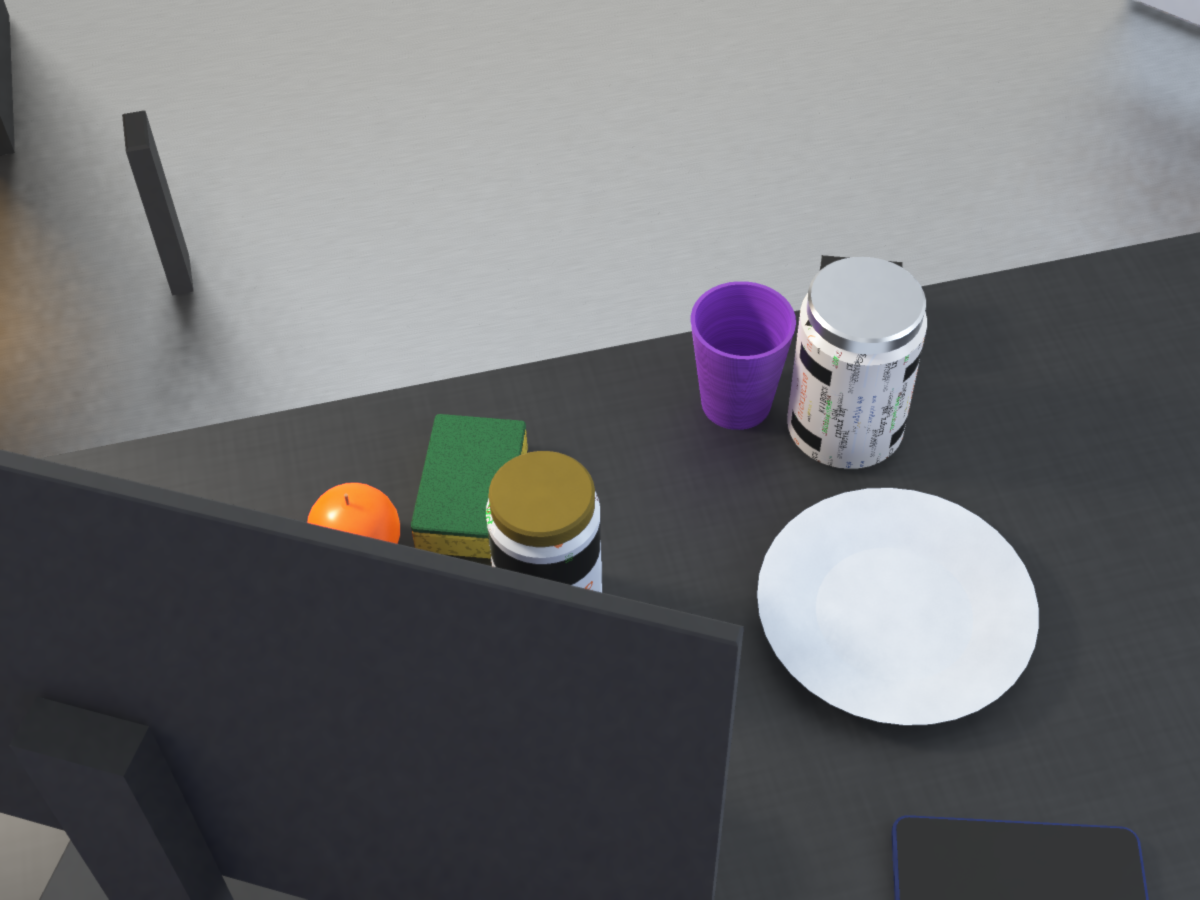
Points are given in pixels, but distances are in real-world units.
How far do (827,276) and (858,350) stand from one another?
0.194 feet

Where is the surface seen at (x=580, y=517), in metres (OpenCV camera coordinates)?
(-0.012, 0.040, 0.963)

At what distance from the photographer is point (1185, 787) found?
0.994m

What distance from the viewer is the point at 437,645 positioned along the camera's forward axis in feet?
1.915

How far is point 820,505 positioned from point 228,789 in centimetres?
49.2

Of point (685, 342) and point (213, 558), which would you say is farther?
point (685, 342)

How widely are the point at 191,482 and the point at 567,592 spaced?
669mm

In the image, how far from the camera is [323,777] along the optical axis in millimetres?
708

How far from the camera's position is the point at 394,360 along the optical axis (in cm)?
233.8

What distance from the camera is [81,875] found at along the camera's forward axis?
958mm

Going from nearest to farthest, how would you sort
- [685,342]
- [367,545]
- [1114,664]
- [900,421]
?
1. [367,545]
2. [1114,664]
3. [900,421]
4. [685,342]

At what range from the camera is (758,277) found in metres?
2.428

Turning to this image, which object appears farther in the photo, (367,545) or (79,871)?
(79,871)

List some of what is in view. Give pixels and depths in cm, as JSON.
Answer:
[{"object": "cup", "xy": [740, 332], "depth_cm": 116.5}, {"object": "sponge", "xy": [462, 482], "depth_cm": 110.5}]

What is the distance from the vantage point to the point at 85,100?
269.5cm

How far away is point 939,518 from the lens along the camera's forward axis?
1101 millimetres

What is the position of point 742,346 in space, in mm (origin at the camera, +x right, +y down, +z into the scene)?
(103, -75, 1174)

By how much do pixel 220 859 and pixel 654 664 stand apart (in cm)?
37.6
